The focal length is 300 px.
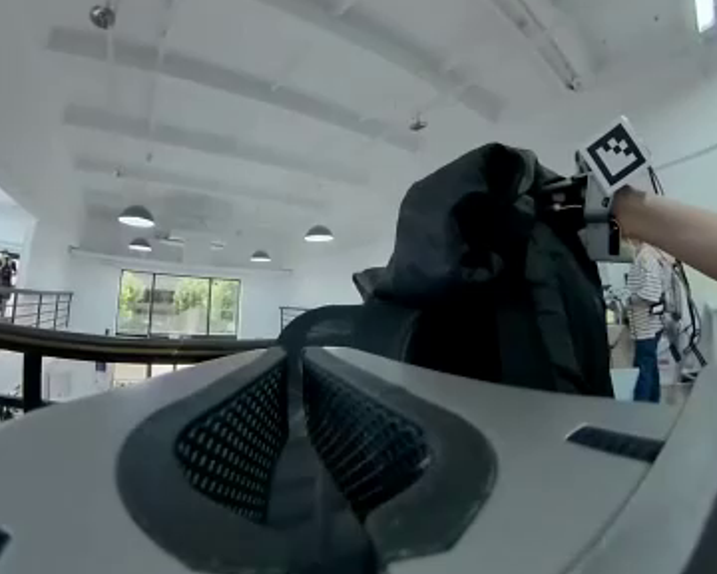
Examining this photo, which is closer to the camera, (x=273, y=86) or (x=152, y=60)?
(x=152, y=60)

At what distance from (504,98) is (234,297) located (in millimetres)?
6911

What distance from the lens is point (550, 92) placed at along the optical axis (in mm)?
3201

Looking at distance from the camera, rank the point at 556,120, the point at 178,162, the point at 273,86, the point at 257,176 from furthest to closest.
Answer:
the point at 257,176
the point at 178,162
the point at 556,120
the point at 273,86

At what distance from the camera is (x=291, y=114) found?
353.4cm

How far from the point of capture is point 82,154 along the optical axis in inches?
130.76

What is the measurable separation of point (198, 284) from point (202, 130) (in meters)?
4.099

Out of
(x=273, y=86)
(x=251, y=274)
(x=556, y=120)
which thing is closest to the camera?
(x=273, y=86)

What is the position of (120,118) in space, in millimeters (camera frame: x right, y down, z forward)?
(-3305, -2226, 2887)

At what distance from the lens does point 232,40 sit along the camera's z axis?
2.132 metres

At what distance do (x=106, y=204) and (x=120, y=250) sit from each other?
1091 millimetres

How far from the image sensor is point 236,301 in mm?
7205

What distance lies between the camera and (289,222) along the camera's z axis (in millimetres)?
6877

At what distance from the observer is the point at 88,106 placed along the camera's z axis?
8.093ft

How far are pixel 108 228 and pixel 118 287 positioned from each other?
1403 millimetres

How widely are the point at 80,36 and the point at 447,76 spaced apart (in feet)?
13.673

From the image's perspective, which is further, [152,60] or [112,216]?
[112,216]

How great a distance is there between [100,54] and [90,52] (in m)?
0.114

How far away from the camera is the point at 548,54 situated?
238.1 cm

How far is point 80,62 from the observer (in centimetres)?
176.2

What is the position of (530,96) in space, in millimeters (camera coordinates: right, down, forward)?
(2419, -2313, 3326)

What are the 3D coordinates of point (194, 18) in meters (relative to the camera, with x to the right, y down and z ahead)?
(-1.441, -2.430, 1.755)

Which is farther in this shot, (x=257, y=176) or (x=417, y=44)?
(x=257, y=176)
